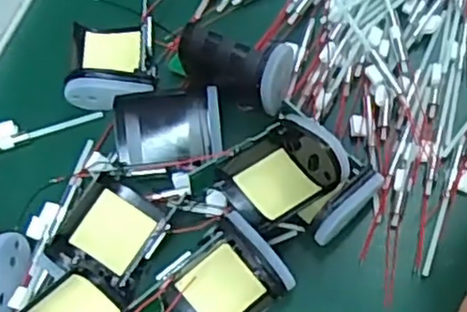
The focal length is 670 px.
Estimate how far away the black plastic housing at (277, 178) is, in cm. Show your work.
Edges: (241, 214), (336, 137)
True size ≈ 4.7 cm
Size in pixels = √((336 - 241)² + (214 - 137)²) = 122 px
Depth = focal length · true size / size in pixels = 670 · 4.7 / 122 = 25.8 cm
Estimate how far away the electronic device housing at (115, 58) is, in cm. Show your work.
Edges: (104, 29), (104, 111)
True size ≈ 3.5 cm
Size in pixels = 111 - 29 = 82 px
Depth = focal length · true size / size in pixels = 670 · 3.5 / 82 = 28.6 cm
